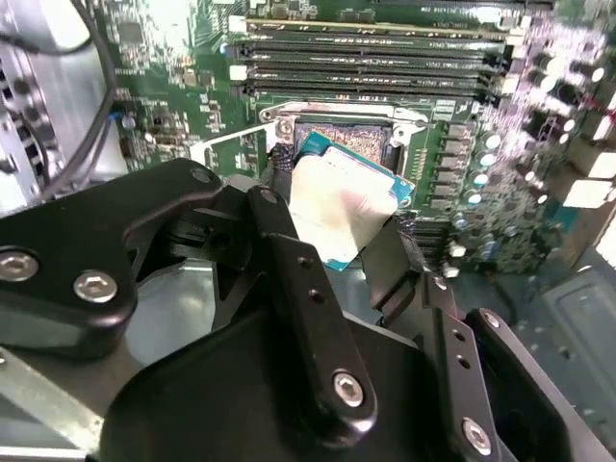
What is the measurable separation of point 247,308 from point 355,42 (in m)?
0.171

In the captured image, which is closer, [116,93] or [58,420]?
[58,420]

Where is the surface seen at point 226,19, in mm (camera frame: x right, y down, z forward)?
(-43, -113, 205)

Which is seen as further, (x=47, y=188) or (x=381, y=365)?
(x=47, y=188)

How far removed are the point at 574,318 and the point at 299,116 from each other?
0.205m

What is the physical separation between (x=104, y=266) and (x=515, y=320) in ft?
0.887

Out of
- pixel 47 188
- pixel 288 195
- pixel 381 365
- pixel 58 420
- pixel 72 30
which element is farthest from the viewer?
pixel 72 30

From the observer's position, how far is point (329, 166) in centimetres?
13.6

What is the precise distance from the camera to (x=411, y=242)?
5.49 inches

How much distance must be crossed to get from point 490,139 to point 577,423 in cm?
18.4

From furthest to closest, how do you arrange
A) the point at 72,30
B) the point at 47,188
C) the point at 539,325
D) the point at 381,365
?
the point at 539,325 > the point at 72,30 > the point at 47,188 > the point at 381,365

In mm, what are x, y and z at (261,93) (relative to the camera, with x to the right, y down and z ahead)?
(-27, -80, 227)

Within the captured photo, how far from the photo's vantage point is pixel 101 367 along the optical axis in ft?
0.199

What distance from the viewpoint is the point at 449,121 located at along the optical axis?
23.2 centimetres

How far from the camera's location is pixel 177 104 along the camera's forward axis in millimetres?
233

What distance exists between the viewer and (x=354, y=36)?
205mm

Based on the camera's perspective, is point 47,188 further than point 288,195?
Yes

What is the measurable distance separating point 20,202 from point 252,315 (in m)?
0.163

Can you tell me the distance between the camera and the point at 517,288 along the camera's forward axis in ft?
0.944

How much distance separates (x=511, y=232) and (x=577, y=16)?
13.9 cm

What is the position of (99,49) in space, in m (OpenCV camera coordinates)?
(-0.114, -0.099, 0.208)

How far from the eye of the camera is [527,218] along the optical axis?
0.270 meters

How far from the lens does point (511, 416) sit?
91 millimetres
